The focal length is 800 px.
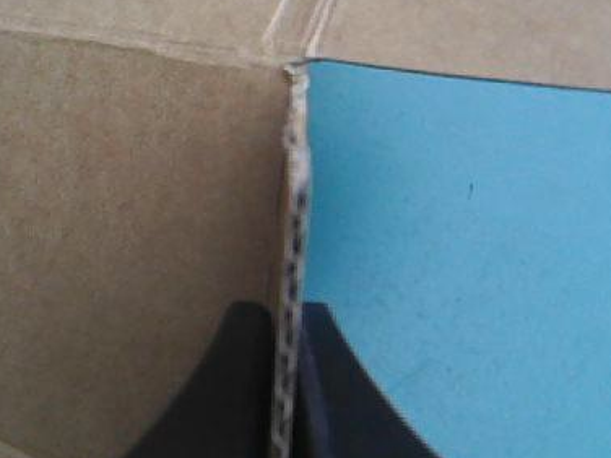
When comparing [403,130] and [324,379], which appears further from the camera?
[403,130]

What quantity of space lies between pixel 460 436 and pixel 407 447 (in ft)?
1.018

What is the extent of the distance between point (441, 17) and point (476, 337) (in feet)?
0.541

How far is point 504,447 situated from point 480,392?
2.6cm

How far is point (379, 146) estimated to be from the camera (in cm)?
40.5

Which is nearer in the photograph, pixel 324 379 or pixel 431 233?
pixel 324 379

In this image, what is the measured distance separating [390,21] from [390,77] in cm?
2.9

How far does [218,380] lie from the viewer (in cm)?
9.6

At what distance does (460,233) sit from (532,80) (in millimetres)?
92

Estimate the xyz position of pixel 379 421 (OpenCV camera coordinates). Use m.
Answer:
(0.008, 0.020, 0.089)

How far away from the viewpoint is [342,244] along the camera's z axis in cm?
39.1

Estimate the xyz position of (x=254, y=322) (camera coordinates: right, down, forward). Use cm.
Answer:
(-0.7, 1.3, 11.1)

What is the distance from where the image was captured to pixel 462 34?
1.374 ft

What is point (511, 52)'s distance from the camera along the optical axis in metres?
0.421

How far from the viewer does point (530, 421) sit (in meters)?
0.388

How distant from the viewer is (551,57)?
1.386ft

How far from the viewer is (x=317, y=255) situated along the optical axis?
387 millimetres

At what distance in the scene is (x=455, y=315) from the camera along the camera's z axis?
393 millimetres

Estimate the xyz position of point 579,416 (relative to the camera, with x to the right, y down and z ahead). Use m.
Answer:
(0.127, 0.086, 0.393)

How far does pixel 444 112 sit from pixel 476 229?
0.063 m

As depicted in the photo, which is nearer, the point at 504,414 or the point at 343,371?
the point at 343,371
